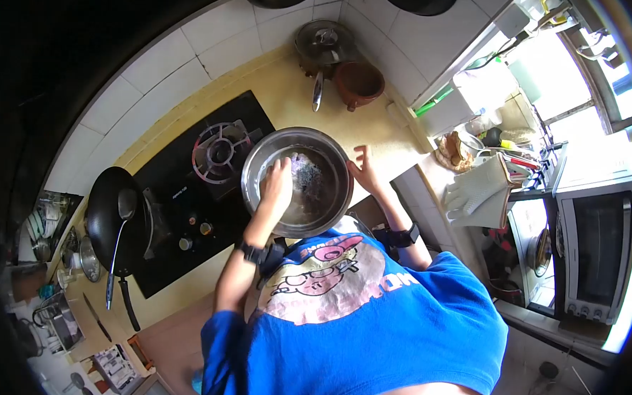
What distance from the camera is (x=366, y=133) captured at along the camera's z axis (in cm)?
68.5

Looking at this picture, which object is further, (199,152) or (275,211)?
(199,152)

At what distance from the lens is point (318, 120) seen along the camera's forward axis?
2.210 ft

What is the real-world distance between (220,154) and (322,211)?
1.099ft

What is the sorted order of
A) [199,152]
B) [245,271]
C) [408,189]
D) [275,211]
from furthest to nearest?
[408,189] → [199,152] → [275,211] → [245,271]

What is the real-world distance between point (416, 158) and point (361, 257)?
0.50 m

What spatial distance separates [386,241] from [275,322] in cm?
31.2

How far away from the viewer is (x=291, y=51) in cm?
65.9

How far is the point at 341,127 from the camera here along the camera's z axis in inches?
26.68

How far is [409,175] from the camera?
87.2 centimetres

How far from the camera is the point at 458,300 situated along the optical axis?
0.683 ft

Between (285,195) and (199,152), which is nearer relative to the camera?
(285,195)

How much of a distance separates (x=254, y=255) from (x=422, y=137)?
0.64 m

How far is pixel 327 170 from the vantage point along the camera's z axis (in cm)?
59.9

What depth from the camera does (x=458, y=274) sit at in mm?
243

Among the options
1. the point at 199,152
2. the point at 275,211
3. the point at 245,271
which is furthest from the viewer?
the point at 199,152

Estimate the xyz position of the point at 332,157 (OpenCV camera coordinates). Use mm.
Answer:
(45, -112, 600)

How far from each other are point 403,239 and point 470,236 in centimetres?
54.5

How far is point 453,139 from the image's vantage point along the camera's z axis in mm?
742

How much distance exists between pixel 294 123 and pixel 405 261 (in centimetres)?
51.0

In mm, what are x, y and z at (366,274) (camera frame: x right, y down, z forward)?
(68, 103, 276)

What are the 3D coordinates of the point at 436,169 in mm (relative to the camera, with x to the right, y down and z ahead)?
(479, -113, 777)

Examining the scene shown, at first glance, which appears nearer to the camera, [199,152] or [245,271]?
[245,271]
